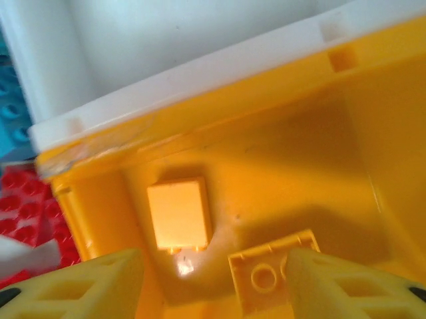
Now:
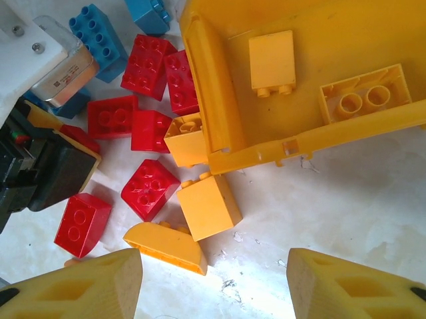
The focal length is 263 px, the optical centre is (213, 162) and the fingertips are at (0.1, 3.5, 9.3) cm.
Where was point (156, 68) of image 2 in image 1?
[37, 216]
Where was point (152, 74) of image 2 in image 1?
[33, 224]
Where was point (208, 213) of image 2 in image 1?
out of view
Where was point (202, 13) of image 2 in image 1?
[74, 180]
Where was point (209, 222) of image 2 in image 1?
out of view
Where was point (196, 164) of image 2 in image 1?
out of view
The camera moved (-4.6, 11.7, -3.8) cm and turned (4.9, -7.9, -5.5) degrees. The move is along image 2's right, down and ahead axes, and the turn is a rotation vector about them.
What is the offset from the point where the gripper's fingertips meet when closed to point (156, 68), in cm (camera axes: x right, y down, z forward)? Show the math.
In image 1: (37, 216)
Lens distortion: small
With the camera's turn undone = (37, 216) rotated by (-4.9, 7.9, 5.5) degrees = (78, 220)
Shift in y = 220 - 68 = 152 px
Pixels from centre = 220 - 162 = 58 px
Depth = (focal length * move down - pixels from centre * move ahead) / shift = (263 * 11.7 - 58 * (-3.8)) / 152 = (3077.1 - (-220.4)) / 152 = 3297.5 / 152 = 21.7 cm
Right of the camera = (x - centre x) * depth / focal length = (156 - 213) * 21.7 / 263 = -4.7 cm
Down from the camera = (y - centre y) * depth / focal length = (68 - 162) * 21.7 / 263 = -7.8 cm
From the fingertips = (right, down, depth) - fingertips = (-4.7, -7.8, 21.7) - (0.1, 3.5, 9.3) = (-4.8, -11.3, 12.4) cm
Would the fingertips close on that exact spot? no
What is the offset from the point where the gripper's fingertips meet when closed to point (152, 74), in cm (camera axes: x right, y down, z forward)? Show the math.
In image 1: (33, 224)
Lens distortion: small
With the camera's turn undone = (33, 224) rotated by (-4.9, 7.9, 5.5) degrees = (73, 227)
Shift in y = 227 - 74 = 153 px
Pixels from centre = 227 - 162 = 65 px
Depth = (focal length * move down - pixels from centre * move ahead) / shift = (263 * 11.7 - 65 * (-3.8)) / 153 = (3077.1 - (-247)) / 153 = 3324.1 / 153 = 21.7 cm
Right of the camera = (x - centre x) * depth / focal length = (152 - 213) * 21.7 / 263 = -5.0 cm
Down from the camera = (y - centre y) * depth / focal length = (74 - 162) * 21.7 / 263 = -7.3 cm
From the fingertips = (right, down, depth) - fingertips = (-5.0, -7.3, 21.7) - (0.1, 3.5, 9.3) = (-5.1, -10.8, 12.4) cm
Would the fingertips close on that exact spot? no
